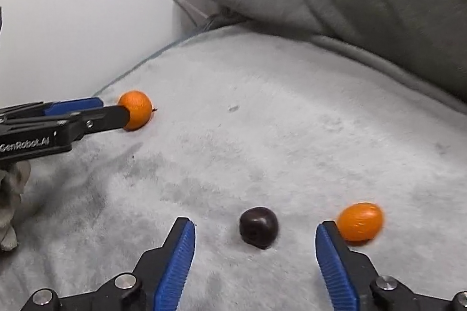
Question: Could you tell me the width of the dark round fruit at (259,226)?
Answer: 23 millimetres

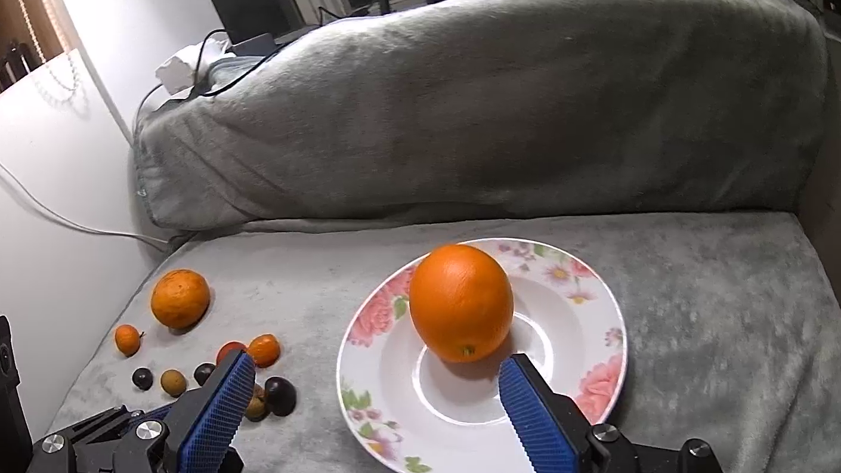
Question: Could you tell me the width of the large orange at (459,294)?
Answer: 58 millimetres

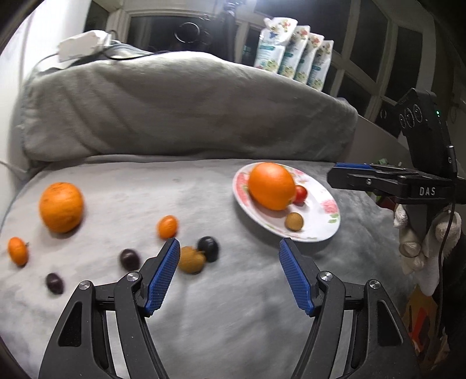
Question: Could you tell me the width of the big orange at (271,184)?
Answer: 73 millimetres

